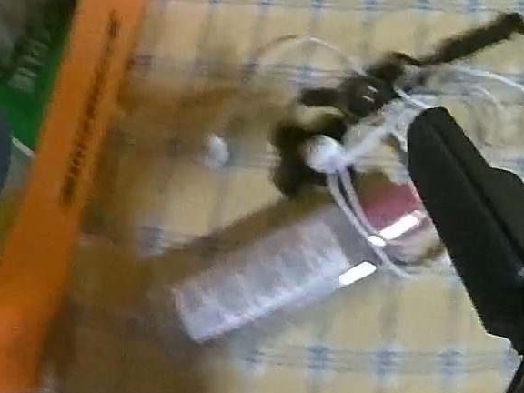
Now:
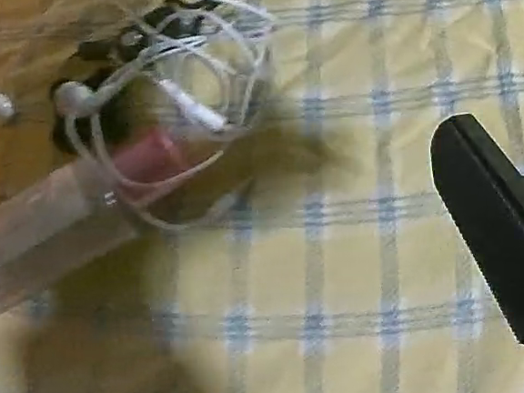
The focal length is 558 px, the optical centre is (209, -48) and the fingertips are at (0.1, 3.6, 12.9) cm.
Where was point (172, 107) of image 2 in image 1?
[400, 161]
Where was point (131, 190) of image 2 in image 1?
[384, 245]
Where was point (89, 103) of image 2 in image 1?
[342, 157]
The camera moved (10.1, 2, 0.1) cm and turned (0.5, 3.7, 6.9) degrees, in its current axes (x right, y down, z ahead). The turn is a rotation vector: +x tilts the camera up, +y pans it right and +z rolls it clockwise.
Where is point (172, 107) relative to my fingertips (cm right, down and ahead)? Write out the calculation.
Same point in image 1: (400, 161)
Lens distortion: too large to triangulate
Depth by eye: about 24.3 cm
Right of the camera: about -1.7 cm
Down from the camera: about 6.9 cm
From the fingertips = (right, down, depth) - fingertips = (-1.7, 6.9, 24.3) - (0.1, 3.6, 12.9) = (-1.8, 3.3, 11.4) cm
Would the fingertips close on that exact spot? no
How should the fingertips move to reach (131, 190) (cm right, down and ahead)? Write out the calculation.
Same point in image 1: (384, 245)
Lens distortion: too large to triangulate
Depth by eye: about 19.8 cm
Right of the camera: about -3.0 cm
Down from the camera: about 9.1 cm
From the fingertips = (right, down, depth) - fingertips = (-3.0, 9.1, 19.8) - (0.1, 3.6, 12.9) = (-3.1, 5.5, 6.9) cm
Would the fingertips close on that exact spot? no
